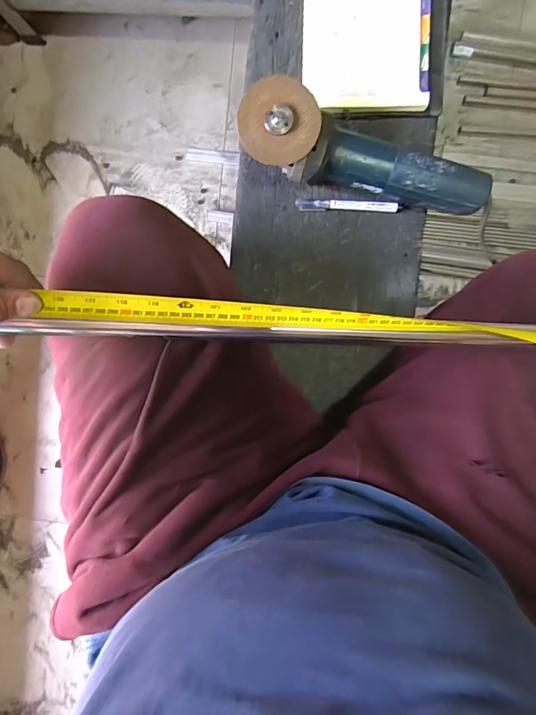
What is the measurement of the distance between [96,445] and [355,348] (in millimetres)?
338

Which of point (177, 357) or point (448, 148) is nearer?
point (177, 357)

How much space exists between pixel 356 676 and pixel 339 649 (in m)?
0.015

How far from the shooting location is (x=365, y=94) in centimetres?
49.9

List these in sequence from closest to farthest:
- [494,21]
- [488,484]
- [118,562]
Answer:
[118,562]
[488,484]
[494,21]

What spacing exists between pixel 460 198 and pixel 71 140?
0.854 meters

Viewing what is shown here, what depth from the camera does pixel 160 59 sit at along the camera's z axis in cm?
89.6

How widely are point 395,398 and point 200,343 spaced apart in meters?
0.226

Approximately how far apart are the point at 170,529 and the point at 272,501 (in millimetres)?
90

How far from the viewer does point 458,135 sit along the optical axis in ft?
2.902

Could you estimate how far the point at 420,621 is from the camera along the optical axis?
247mm

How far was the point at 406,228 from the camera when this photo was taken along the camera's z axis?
528 millimetres

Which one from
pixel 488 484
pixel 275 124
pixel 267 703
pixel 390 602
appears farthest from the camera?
pixel 275 124

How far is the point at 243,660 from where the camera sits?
23.8 centimetres

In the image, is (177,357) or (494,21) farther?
(494,21)

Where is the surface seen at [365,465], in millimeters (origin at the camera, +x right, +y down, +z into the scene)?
(93, 103, 393)

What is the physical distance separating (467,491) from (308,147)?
385 millimetres

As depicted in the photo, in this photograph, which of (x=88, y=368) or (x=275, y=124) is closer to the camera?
(x=88, y=368)

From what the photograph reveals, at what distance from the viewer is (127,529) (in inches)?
13.59

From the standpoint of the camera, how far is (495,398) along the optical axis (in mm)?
396

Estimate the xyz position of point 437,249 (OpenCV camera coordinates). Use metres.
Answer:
(0.367, -0.235, 0.889)

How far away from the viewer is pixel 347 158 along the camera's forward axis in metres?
0.467

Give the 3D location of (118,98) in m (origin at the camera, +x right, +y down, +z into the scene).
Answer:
(-0.332, -0.573, 0.909)
